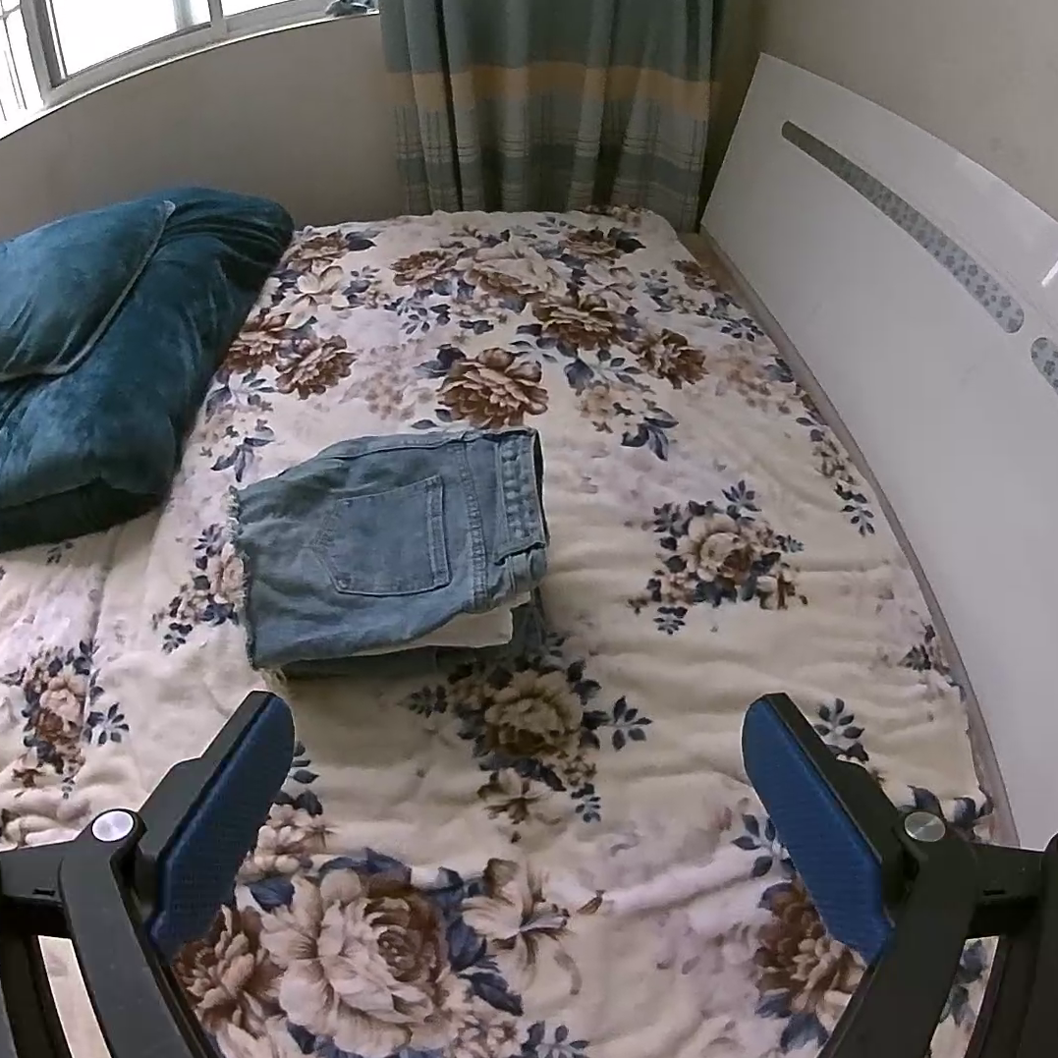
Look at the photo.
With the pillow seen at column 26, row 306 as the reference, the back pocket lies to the right in the picture.
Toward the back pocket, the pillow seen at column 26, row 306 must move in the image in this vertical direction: down.
